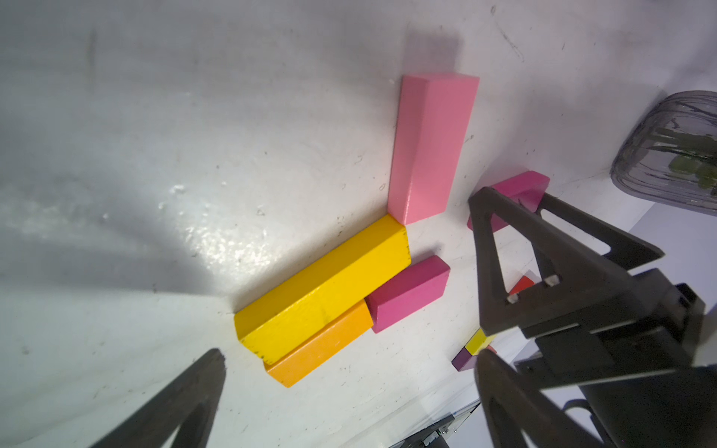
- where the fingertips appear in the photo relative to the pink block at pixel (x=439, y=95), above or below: Below.
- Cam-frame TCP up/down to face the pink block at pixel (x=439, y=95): Up.
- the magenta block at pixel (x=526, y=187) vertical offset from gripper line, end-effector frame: Up 2.9cm.
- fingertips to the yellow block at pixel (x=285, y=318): 3.7cm.
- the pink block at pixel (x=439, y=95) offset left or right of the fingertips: Right 3.2cm.
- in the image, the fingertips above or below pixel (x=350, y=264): Below.
